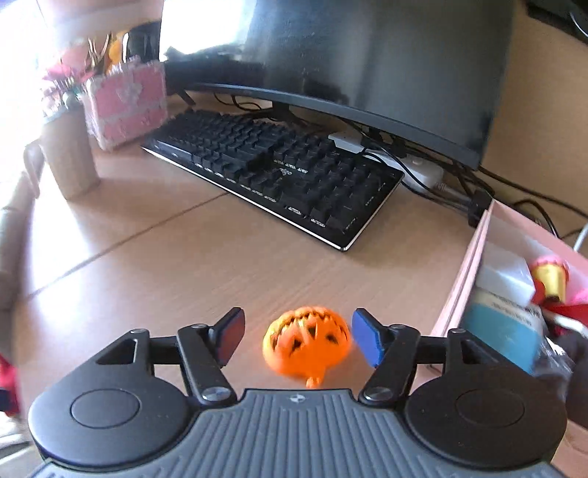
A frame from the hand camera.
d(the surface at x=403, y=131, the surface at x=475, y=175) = 15.6 cm
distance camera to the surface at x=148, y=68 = 39.4 cm
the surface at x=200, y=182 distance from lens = 34.3 cm
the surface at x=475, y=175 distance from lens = 33.2 cm
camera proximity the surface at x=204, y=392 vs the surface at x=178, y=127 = the surface at x=204, y=392
